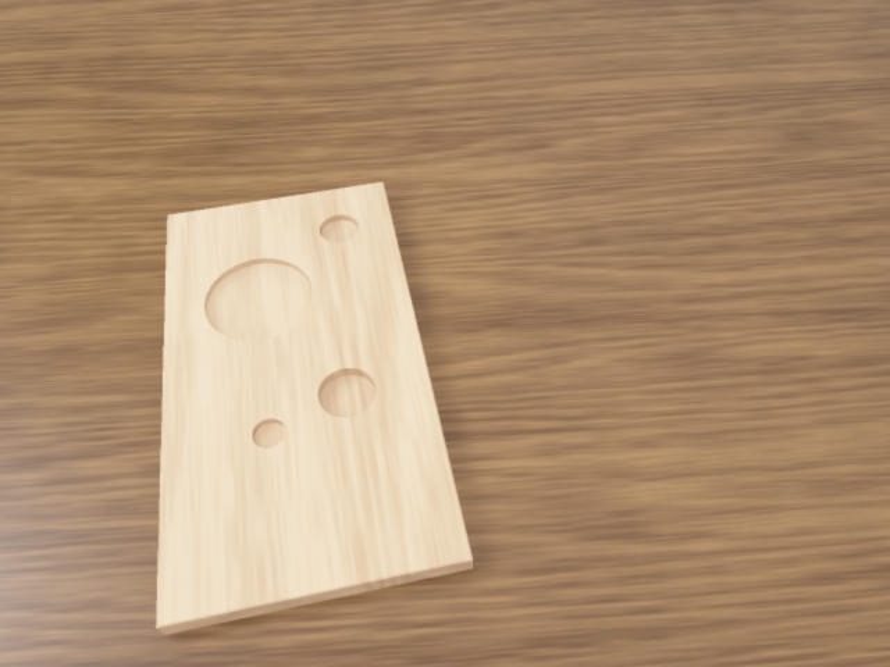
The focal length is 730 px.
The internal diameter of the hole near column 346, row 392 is 0.022 meters.
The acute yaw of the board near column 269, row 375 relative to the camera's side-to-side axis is 78 deg.
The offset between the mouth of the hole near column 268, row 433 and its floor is 0.003 meters.
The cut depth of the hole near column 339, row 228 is 0.004 meters.
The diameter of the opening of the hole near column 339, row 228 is 0.018 meters.
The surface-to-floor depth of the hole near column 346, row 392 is 0.005 meters.
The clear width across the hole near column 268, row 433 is 0.012 meters.
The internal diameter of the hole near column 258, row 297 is 0.046 meters.
